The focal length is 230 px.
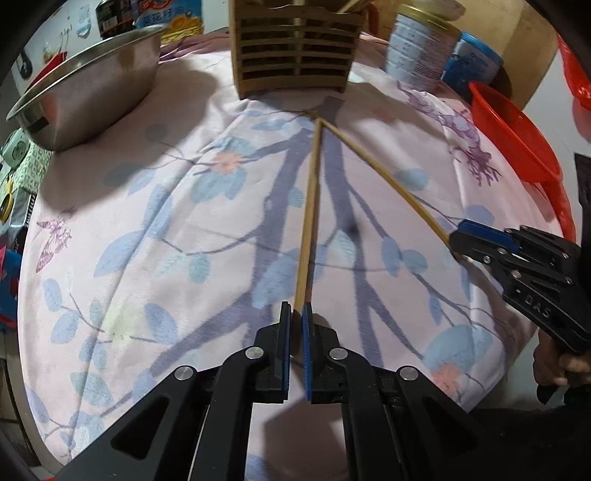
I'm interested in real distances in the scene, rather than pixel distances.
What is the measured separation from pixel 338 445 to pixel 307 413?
3.0cm

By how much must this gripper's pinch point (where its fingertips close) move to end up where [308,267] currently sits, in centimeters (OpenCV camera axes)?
(0.8, -2.5, 1.1)

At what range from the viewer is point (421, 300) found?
0.140 metres

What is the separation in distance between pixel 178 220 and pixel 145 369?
0.104 metres

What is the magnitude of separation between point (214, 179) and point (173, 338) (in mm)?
118

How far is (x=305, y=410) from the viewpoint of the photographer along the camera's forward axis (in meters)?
0.105

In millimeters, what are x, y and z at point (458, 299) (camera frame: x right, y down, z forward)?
(126, 37, 142)

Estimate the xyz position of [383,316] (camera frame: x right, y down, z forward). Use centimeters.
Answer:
(5.5, 4.1, 13.3)

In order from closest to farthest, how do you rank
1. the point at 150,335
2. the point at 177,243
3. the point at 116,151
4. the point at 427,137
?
the point at 150,335 < the point at 177,243 < the point at 116,151 < the point at 427,137

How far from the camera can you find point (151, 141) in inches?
6.93

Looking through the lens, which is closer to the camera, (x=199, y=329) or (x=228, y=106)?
(x=199, y=329)

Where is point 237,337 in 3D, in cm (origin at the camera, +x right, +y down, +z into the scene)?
(-3.4, 4.9, 12.0)

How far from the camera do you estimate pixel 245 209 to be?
15.4 centimetres

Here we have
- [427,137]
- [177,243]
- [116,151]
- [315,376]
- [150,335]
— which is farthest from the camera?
[427,137]

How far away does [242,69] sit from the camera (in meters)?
0.178

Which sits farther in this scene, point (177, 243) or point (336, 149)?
point (336, 149)

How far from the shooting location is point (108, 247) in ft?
0.425

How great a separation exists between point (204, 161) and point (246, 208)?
2.52 inches

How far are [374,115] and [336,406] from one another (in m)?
0.289

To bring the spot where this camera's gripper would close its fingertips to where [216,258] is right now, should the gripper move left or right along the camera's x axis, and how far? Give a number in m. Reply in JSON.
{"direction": "left", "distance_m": 0.050}

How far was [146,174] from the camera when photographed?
159 millimetres

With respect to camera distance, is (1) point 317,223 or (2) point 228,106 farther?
(2) point 228,106

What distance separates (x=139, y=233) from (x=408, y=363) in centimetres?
20.5

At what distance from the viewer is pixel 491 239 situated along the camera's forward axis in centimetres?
11.8

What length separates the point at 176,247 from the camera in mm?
137

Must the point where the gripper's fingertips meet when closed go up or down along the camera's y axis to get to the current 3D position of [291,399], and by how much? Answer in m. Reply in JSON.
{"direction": "down", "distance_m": 0.047}

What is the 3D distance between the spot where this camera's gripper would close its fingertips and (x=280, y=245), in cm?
4.3
